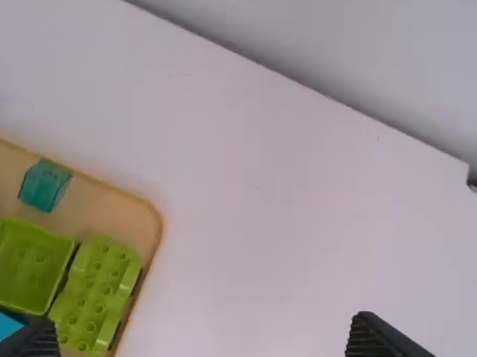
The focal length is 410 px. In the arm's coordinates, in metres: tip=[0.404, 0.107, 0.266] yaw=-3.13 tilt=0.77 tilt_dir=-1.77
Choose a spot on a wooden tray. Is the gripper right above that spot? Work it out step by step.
Wooden tray: pixel (126, 211)
Where the gripper would land: (139, 318)
Gap right in the image ≈ -0.017 m
Gap up in the image ≈ 0.098 m
Image right, in the arm's axes = (cos(yaw), sin(yaw)) = (cos(-3.13), sin(-3.13)) = (-1.000, -0.012)
Image up, in the arm's axes = (-sin(yaw), cos(yaw)) = (0.012, -1.000)
Move = gap right × image right + gap up × image up = -0.017 × (-1.000, -0.012) + 0.098 × (0.012, -1.000) = (0.018, -0.098) m
New position = tip + move = (0.404, 0.107) + (0.018, -0.098) = (0.422, 0.009) m
Length of the move = √(0.018² + (-0.098)²) = 0.100 m
Lined up (within 0.02 m)? 0.100 ≥ 0.02, so no
